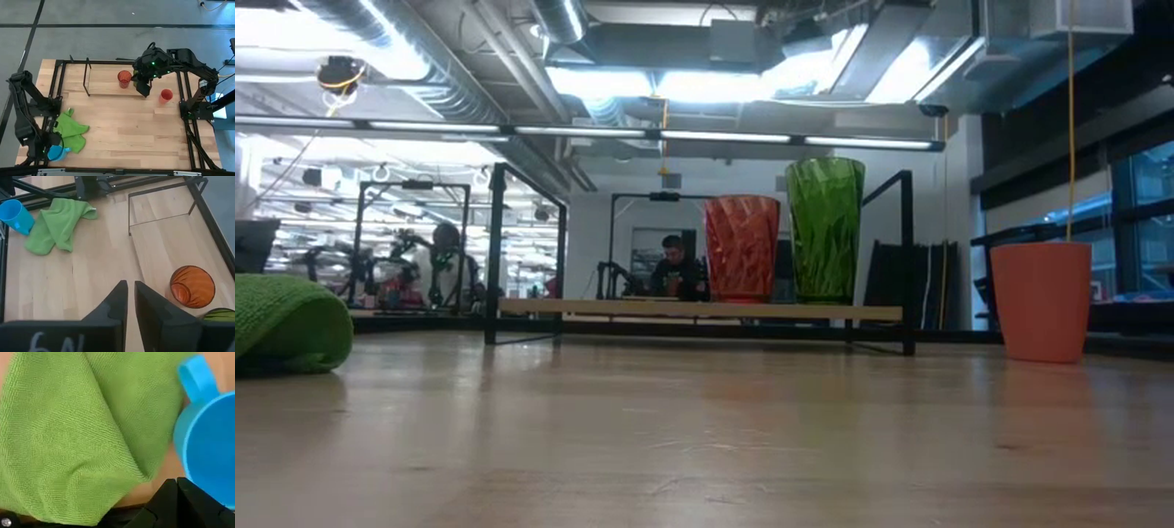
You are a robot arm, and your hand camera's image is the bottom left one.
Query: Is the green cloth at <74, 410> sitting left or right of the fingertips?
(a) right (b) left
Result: b
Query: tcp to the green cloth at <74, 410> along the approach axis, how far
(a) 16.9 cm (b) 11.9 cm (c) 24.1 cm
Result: b
